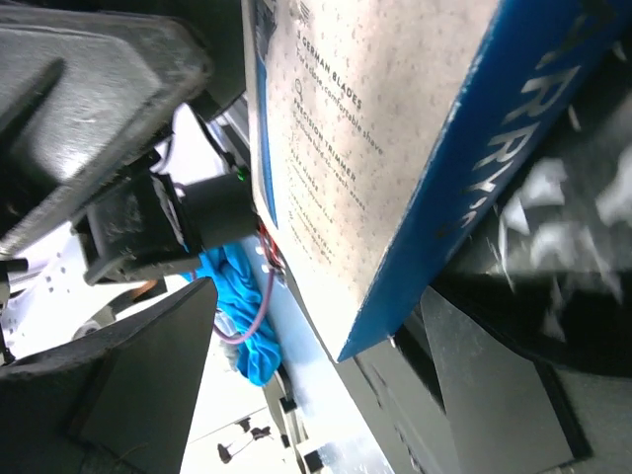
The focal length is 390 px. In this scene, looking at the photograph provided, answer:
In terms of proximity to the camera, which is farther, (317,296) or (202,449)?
(202,449)

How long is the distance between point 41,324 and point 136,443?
1.138 feet

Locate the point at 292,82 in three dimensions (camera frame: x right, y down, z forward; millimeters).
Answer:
(-8, -47, 113)

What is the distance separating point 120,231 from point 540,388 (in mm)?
283

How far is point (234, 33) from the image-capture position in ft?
0.563

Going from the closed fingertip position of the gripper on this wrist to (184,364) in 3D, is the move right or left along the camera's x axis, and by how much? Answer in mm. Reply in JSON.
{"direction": "left", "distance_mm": 39}

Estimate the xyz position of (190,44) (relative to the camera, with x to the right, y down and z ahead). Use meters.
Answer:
(-0.030, -0.045, 0.087)

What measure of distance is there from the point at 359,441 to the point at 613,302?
0.295 m

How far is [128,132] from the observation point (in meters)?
0.100

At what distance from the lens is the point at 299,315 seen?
39.0 cm

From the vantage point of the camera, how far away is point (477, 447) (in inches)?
3.86

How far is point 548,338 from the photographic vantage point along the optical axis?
95 millimetres

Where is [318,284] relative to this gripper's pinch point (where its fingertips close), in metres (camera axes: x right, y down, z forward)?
(0.001, -0.002, 0.007)

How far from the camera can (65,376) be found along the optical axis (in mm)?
65

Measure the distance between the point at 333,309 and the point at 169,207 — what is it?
207mm

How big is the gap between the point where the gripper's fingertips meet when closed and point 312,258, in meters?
0.013

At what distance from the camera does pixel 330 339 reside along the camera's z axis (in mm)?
166

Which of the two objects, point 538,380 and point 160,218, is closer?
point 538,380

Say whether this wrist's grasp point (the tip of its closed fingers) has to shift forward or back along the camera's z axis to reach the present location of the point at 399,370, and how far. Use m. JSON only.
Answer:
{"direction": "forward", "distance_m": 0.054}

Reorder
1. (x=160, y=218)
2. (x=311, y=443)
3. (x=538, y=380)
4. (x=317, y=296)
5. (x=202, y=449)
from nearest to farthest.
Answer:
(x=538, y=380) → (x=317, y=296) → (x=160, y=218) → (x=311, y=443) → (x=202, y=449)

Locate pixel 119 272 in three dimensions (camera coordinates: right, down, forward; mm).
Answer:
(-153, 24, 294)

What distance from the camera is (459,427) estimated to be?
111 mm

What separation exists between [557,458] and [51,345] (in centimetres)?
45.6

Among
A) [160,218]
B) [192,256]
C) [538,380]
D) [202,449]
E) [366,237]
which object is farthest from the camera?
[202,449]

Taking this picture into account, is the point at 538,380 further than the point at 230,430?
No

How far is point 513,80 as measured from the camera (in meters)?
0.064

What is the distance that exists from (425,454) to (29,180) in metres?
0.215
